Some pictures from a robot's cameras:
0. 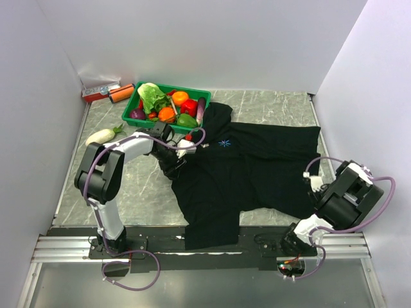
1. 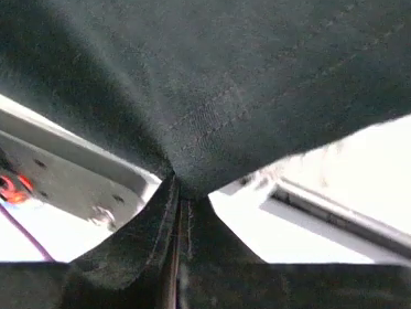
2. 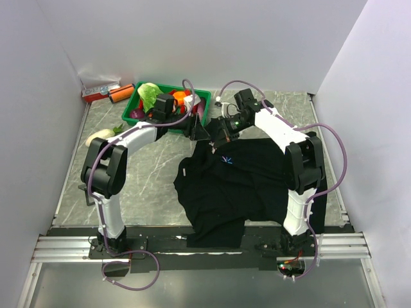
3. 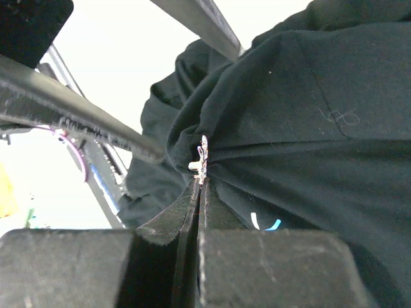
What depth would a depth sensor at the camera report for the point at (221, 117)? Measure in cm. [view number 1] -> 13.7 cm
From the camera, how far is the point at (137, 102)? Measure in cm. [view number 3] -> 38.3 cm
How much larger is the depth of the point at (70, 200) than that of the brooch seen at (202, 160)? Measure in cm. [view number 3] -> 50.1 cm
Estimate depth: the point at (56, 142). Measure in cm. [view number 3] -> 61.3 cm
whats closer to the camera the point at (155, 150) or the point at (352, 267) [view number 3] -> The point at (352, 267)
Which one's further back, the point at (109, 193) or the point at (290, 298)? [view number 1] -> The point at (109, 193)
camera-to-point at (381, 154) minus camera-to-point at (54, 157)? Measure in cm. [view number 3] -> -45.8 cm
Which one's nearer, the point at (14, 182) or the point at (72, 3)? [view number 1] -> The point at (72, 3)
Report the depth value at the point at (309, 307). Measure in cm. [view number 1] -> 3.2 cm
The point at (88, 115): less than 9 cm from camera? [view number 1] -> No
